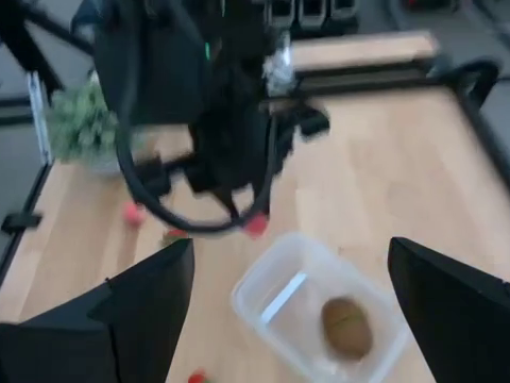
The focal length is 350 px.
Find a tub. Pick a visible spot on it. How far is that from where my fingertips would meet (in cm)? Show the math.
Where the fingertips would meet: pixel (290, 251), depth ~ 10.9 cm
Tub: pixel (325, 309), depth ~ 38.2 cm
Forward = object depth - fingertip depth = 38.2 - 10.9 = 27.3 cm
Right of the fingertips ~ 6.5 cm
Down from the fingertips ~ 11.0 cm
Distance = sqrt(forward**2 + right**2 + down**2) = sqrt(27.3**2 + 6.5**2 + 11.0**2) = 30.1 cm
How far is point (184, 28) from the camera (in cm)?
16.7
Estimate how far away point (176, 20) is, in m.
0.166
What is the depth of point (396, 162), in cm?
53.9
